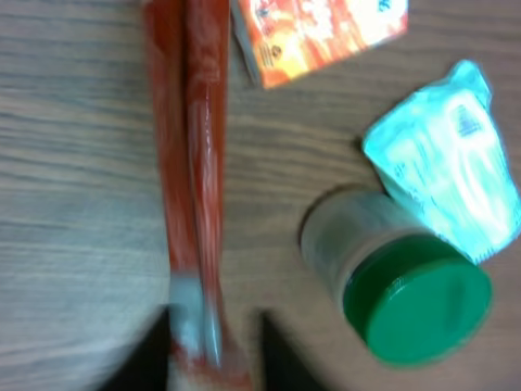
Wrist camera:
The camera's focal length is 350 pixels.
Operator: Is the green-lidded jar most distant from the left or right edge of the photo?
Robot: left
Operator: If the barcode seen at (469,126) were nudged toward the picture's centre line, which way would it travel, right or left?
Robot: left
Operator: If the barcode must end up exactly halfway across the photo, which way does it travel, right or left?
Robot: left
